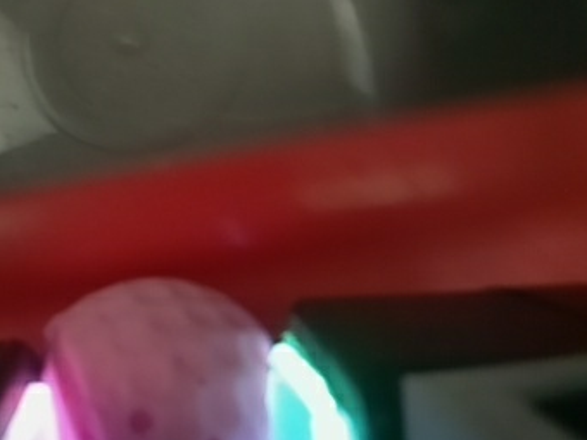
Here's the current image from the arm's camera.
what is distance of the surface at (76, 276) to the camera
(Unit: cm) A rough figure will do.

6 centimeters

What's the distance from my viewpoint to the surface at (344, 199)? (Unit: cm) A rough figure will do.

7 centimeters

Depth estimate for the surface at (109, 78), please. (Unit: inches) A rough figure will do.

5 inches

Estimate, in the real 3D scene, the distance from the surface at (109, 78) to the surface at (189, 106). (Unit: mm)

22 millimeters

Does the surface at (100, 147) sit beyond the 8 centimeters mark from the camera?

yes

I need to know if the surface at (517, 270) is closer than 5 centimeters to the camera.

no

